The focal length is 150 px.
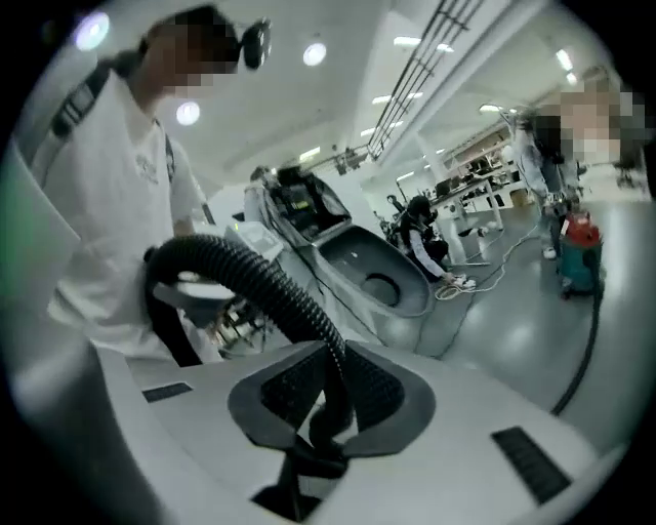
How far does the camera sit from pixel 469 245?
56.09 inches

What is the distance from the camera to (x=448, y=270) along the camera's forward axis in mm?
1517
